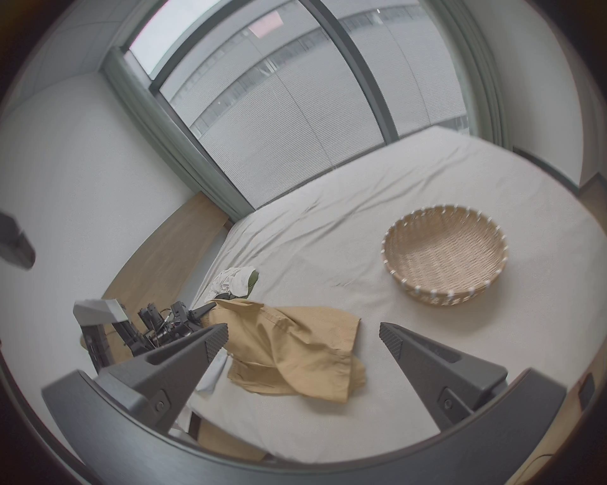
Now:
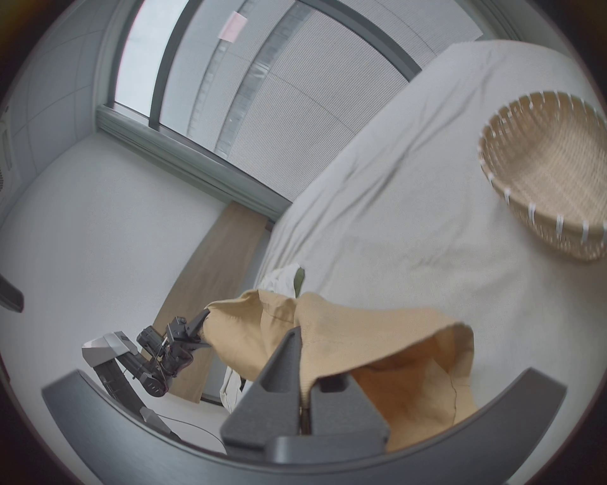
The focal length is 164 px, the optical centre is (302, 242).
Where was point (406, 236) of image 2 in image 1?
[334, 267]
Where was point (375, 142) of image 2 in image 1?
[337, 189]
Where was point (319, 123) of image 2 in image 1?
[300, 151]
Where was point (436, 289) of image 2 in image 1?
[343, 300]
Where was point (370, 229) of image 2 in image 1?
[314, 256]
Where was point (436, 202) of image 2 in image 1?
[358, 251]
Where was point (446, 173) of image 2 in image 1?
[371, 234]
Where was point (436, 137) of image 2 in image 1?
[377, 207]
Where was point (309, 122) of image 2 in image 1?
[292, 147]
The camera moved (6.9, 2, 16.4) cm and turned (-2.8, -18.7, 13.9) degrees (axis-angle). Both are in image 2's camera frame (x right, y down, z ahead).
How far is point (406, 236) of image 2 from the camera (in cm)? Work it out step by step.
In image 1: (334, 267)
Lens distortion: too large to triangulate
Depth by eye ≈ 28.7 cm
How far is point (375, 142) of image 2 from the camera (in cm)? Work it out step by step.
In image 1: (337, 189)
Lens distortion: too large to triangulate
Depth by eye ≈ 59.5 cm
